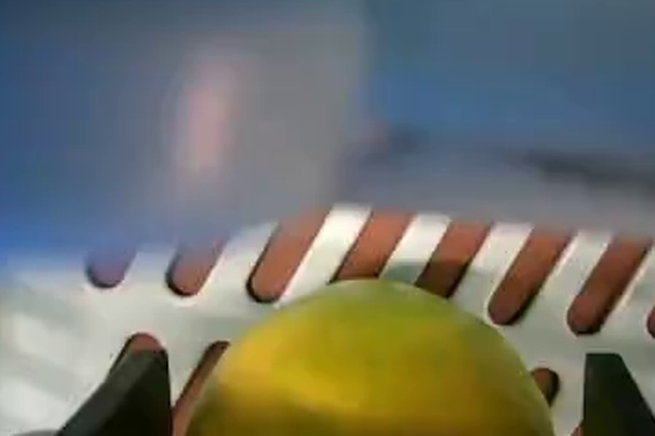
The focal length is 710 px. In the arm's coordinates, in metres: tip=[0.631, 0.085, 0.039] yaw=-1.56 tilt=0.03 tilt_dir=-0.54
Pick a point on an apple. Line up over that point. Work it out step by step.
Apple: at (368, 427)
Where the gripper would land: (382, 359)
Offset right in the picture: about -0.001 m
Offset up in the picture: about 0.001 m
Picture right, in the arm's axes = (cos(yaw), sin(yaw)) = (cos(-1.56), sin(-1.56)) = (0.011, -1.000)
Picture up, in the arm's axes = (-sin(yaw), cos(yaw)) = (1.000, 0.011)
Move = offset right * picture right + offset up * picture up = -0.001 * (0.011, -1.000) + 0.001 * (1.000, 0.011) = (0.001, 0.001) m
Target = tip + move = (0.631, 0.085) + (0.001, 0.001) = (0.632, 0.086) m
Length of the move = sqrt(0.001^2 + 0.001^2) = 0.001 m
Lined up already (within 0.02 m)? 0.001 < 0.02, so yes
